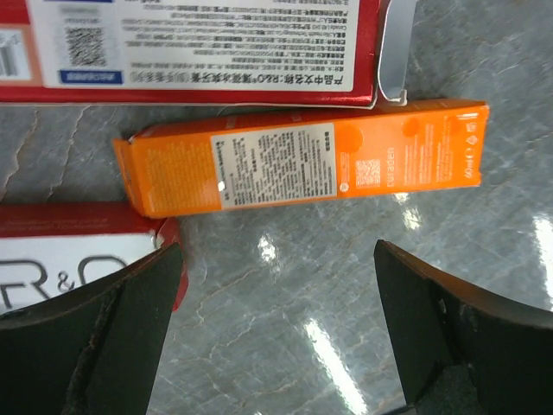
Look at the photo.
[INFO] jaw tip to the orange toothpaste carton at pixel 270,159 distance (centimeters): 4.1
